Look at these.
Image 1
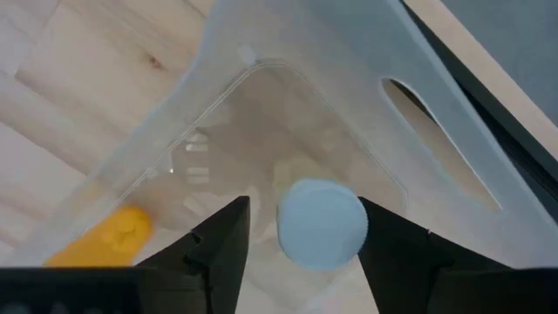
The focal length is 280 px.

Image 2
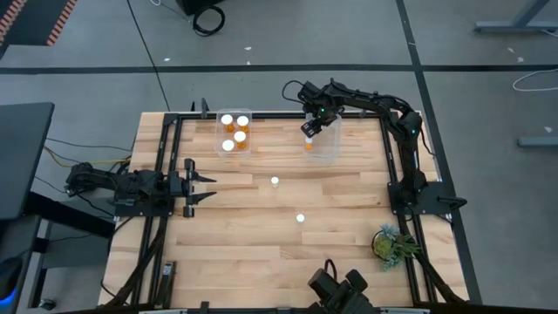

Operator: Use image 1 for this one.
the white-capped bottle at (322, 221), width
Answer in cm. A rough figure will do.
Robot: around 3 cm
